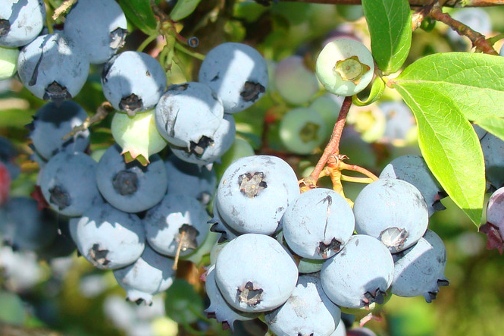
> Actual length of the berry stem @ (328,146), please. Use cm. No need to be exact.
2
> Is the breadth of the blueberry @ (255,193) smaller than 4 cm?
Yes.
> For this image, determine the depth of the blueberry @ (255,193). Use cm. No need to be exact.
20
